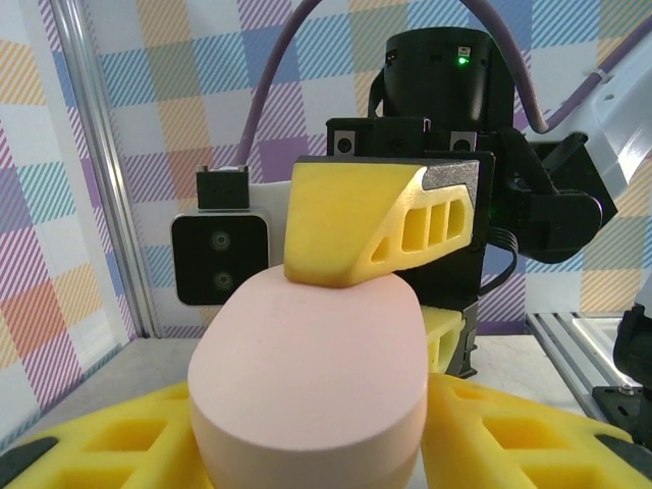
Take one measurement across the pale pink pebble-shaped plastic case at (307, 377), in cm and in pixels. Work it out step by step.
Real span ≈ 3.6 cm
Edges: (188, 377), (426, 377)
Apparent span = 426 - 188 = 238 px
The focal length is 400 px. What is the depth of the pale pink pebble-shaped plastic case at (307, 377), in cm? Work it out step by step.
Distance = focal length · real span / apparent span = 400 · 3.6 / 238 = 6.1 cm
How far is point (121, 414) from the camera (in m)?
0.070
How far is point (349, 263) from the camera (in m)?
0.081
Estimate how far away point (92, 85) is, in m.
0.694
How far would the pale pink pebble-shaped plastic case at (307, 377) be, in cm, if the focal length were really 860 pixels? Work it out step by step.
Distance = focal length · real span / apparent span = 860 · 3.6 / 238 = 13.0 cm
